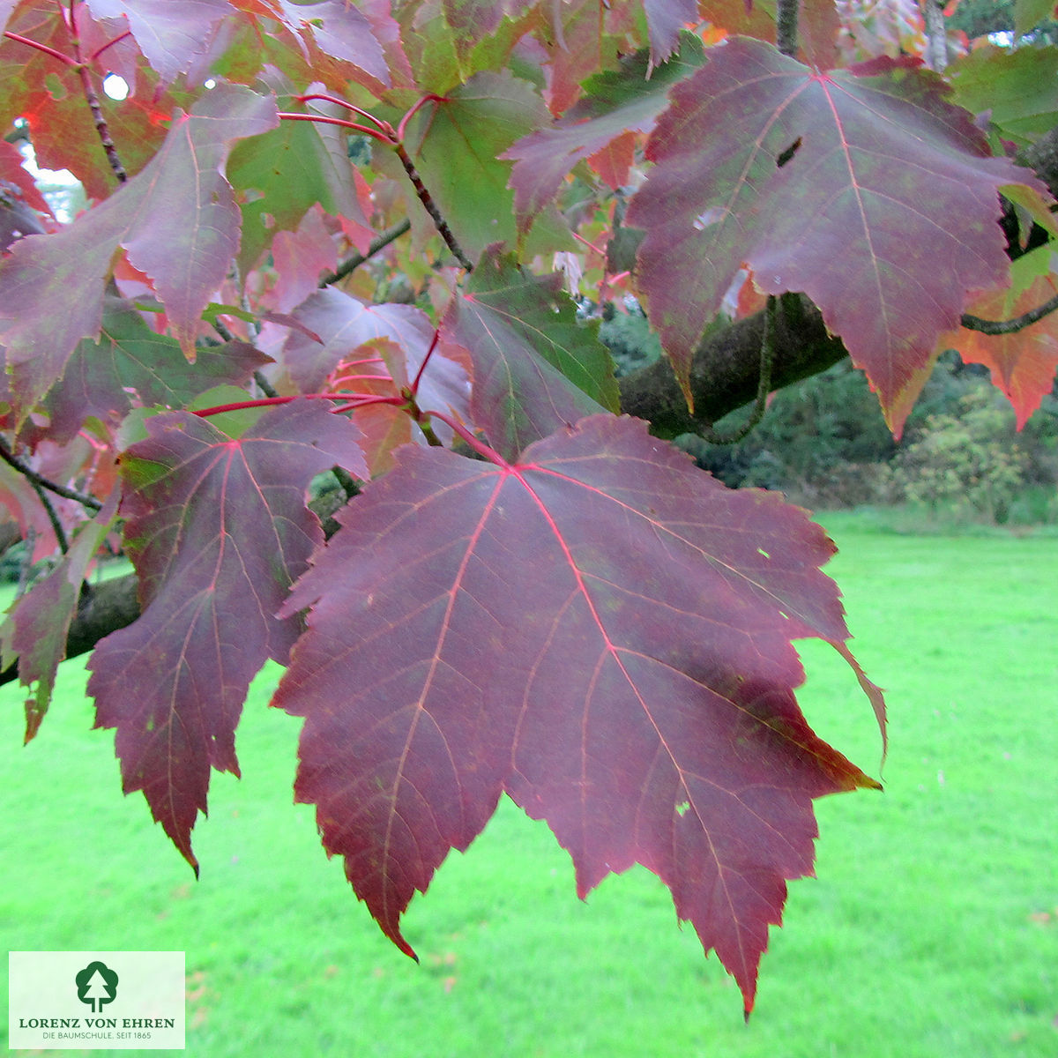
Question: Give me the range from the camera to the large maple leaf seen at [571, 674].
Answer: The depth is 22.1 centimeters.

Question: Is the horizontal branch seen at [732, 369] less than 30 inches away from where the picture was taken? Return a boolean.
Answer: true

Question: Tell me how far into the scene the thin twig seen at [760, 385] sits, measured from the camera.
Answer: Estimated at 31.8 centimeters.

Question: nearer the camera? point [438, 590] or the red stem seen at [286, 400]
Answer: Point [438, 590].

